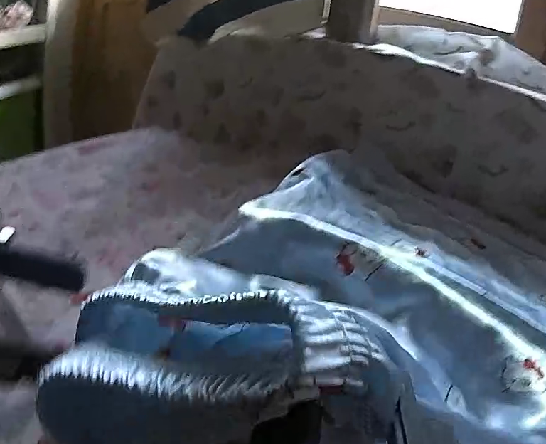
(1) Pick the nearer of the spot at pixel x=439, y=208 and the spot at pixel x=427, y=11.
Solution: The spot at pixel x=439, y=208.
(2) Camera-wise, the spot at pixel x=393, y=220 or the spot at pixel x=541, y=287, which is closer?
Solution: The spot at pixel x=541, y=287.
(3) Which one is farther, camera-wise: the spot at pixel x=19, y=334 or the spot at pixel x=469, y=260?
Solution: The spot at pixel x=469, y=260.
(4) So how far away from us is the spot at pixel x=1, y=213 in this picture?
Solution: About 364 mm.
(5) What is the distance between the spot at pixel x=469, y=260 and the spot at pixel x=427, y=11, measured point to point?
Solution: About 418 mm.
